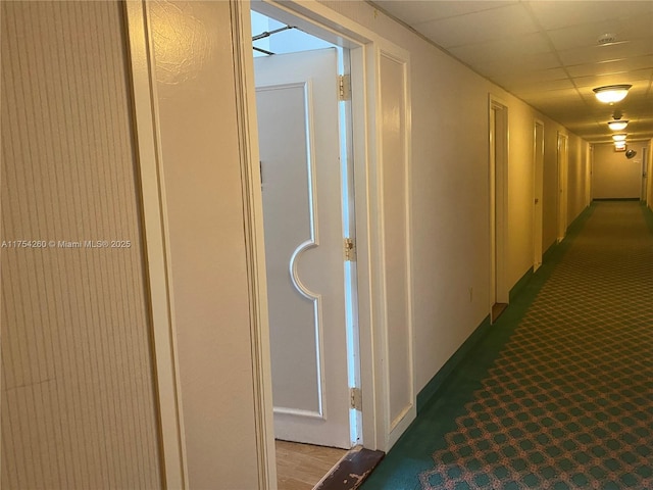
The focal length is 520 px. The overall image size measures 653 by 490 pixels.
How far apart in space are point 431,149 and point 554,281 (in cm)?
432

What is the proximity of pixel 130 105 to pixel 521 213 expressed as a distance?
577 cm

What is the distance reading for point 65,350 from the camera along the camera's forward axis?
3.74ft

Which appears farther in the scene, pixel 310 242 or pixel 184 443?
pixel 310 242

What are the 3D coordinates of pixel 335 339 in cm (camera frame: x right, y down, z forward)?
(5, 50, 279)

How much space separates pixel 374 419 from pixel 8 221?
2.19m

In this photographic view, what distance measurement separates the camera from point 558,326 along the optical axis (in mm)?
4922

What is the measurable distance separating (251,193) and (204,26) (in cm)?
51

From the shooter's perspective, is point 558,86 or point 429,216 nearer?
point 429,216

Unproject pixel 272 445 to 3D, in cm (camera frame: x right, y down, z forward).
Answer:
(-19, 70, 182)

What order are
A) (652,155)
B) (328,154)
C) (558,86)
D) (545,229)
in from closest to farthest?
(328,154)
(558,86)
(545,229)
(652,155)

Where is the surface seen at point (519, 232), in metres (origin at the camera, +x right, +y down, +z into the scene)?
(2.32, -0.15, 6.27)

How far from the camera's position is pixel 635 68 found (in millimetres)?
4309

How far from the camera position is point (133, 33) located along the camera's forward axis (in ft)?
4.13

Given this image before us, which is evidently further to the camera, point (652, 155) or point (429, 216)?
point (652, 155)

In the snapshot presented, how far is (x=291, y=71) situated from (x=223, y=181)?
1219 millimetres

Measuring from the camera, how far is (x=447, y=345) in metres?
3.82

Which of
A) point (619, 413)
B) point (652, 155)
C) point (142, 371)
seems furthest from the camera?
point (652, 155)

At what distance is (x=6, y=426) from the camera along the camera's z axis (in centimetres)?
103

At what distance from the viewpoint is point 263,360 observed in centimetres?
176

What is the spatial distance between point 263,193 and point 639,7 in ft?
7.07

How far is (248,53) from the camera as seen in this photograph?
65.2 inches

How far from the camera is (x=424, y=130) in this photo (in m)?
3.24
